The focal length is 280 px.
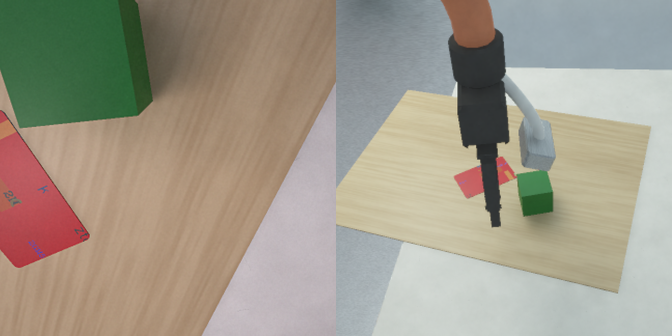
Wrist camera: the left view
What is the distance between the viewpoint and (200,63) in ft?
0.444

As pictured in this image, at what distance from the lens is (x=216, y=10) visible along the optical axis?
12.7cm

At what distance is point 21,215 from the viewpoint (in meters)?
0.172

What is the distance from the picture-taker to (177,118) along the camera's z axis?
14.5 cm

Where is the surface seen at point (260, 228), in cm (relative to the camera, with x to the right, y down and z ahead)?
(5.9, 3.8, 16.8)

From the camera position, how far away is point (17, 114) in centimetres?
10.6

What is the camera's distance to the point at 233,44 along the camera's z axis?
0.131 m

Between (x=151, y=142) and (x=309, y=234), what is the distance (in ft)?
0.376

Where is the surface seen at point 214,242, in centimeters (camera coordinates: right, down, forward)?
(3.0, 4.7, 17.1)

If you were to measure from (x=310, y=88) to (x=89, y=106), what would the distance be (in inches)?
4.23

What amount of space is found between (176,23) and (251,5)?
3.6cm

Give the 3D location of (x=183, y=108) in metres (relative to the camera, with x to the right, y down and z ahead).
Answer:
(0.009, -0.031, 0.144)

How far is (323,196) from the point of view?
6.18 inches

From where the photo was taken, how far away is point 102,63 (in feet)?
0.319

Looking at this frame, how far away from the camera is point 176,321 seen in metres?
0.196
